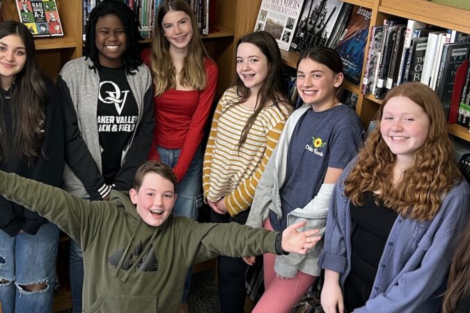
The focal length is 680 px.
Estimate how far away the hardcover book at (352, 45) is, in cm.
277.1
